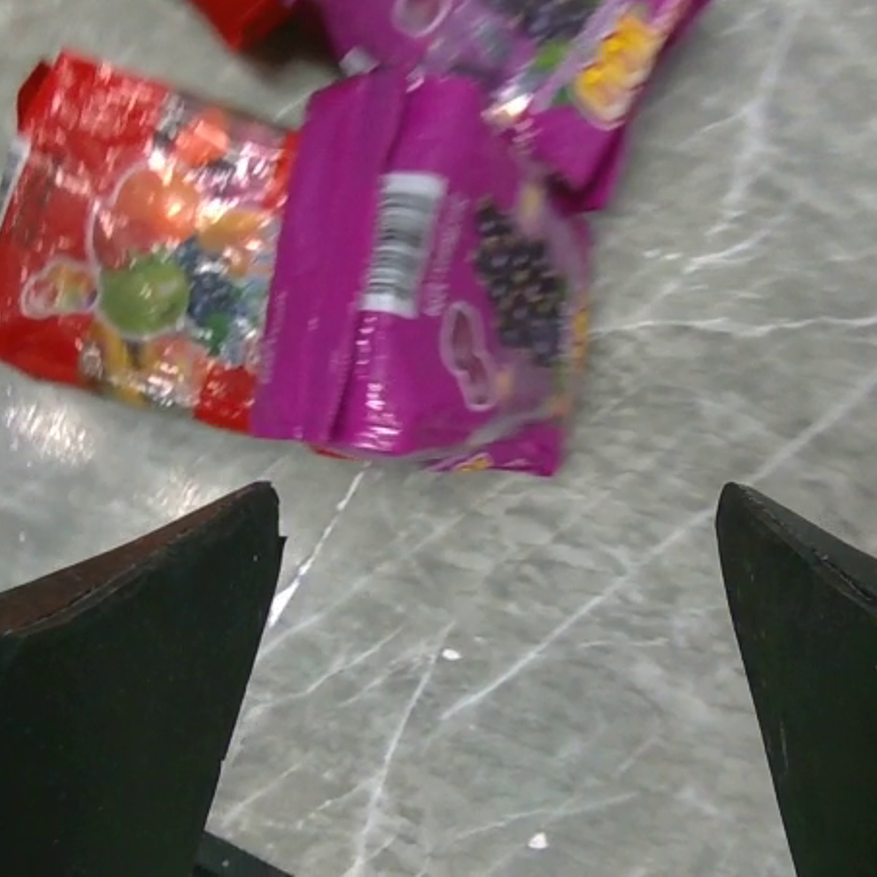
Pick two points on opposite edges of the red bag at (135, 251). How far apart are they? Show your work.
Physical span ≈ 12.7 cm
Opposite edges: (100, 388), (177, 94)
Span in pixels = √((177 − 100)² + (388 − 94)²) = 304 px
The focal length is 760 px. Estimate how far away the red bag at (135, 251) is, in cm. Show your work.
Depth = focal length × physical span ÷ span in pixels = 760 × 12.7 ÷ 304 = 31.8 cm
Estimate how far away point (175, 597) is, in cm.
10.5
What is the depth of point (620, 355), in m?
0.391
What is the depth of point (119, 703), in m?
0.091
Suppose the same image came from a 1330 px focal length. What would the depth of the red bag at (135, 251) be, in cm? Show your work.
Depth = focal length × physical span ÷ span in pixels = 1330 × 12.7 ÷ 304 = 55.6 cm
